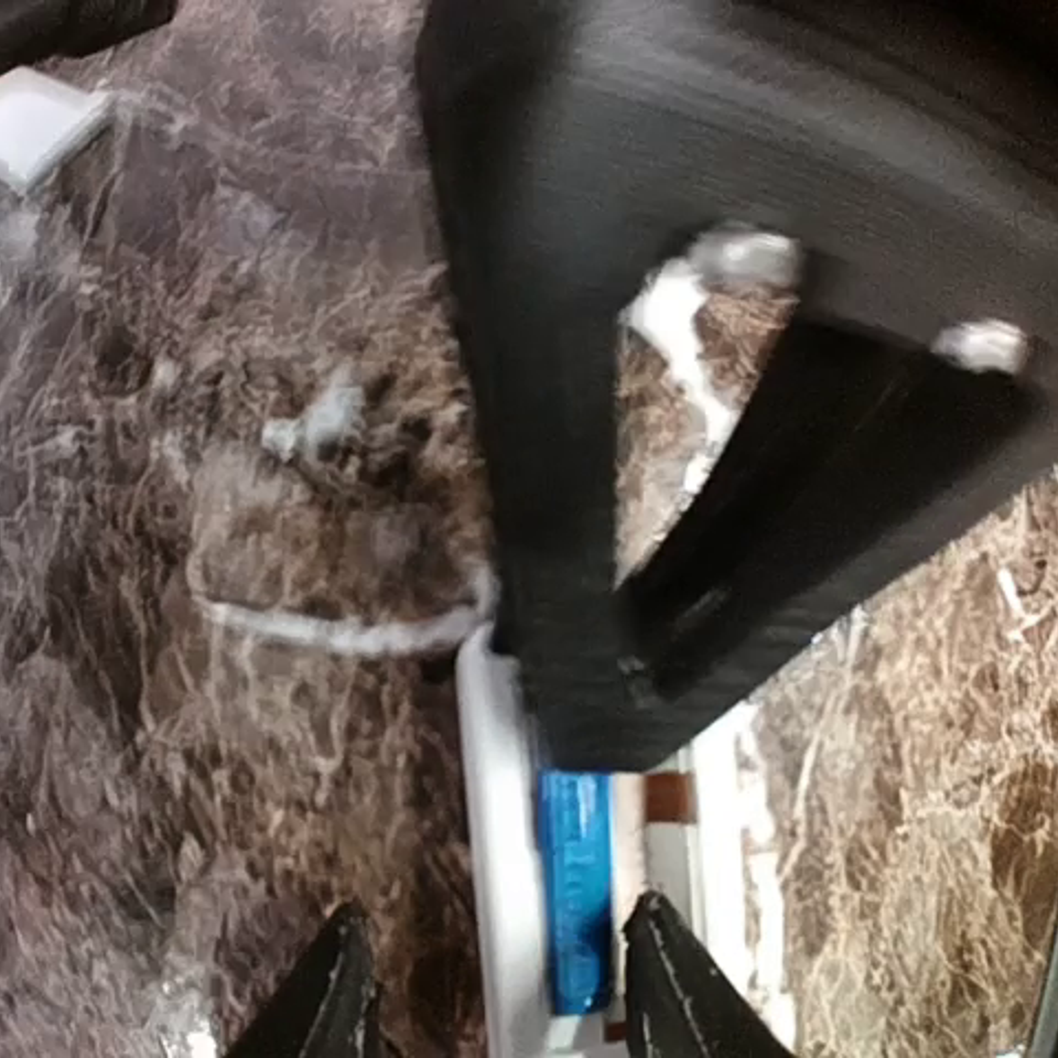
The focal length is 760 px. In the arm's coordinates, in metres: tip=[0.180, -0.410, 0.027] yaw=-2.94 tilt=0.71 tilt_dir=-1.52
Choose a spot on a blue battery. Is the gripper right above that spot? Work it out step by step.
Blue battery: at (574, 799)
Spot straight below the gripper: (502, 933)
Gap right in the image ≈ 0.009 m
Gap up in the image ≈ 0.019 m
Image right, in the arm's axes = (cos(yaw), sin(yaw)) = (cos(-2.94), sin(-2.94)) = (-0.980, -0.200)
Image up, in the arm's axes = (-sin(yaw), cos(yaw)) = (0.200, -0.980)
Move = gap right × image right + gap up × image up = 0.009 × (-0.980, -0.200) + 0.019 × (0.200, -0.980) = (-0.005, -0.020) m
New position = tip + move = (0.180, -0.410) + (-0.005, -0.020) = (0.175, -0.430) m
Distance to move = √((-0.005)² + (-0.020)²) = 0.021 m
Lined up (within 0.02 m)? 0.021 ≥ 0.02, so no
